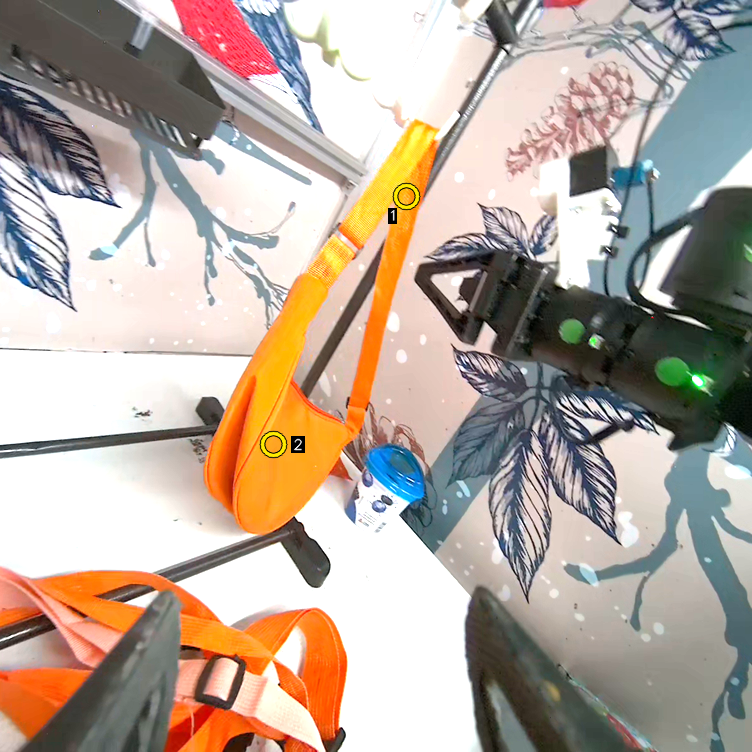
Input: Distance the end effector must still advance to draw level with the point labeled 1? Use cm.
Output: Still 38.5 cm.
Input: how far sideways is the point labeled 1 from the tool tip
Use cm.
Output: It's 8.7 cm to the right.
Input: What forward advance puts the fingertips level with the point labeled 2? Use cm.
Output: About 27.3 cm along the axis.
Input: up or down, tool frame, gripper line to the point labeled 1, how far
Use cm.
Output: You need 4.1 cm up.
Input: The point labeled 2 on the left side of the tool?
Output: yes
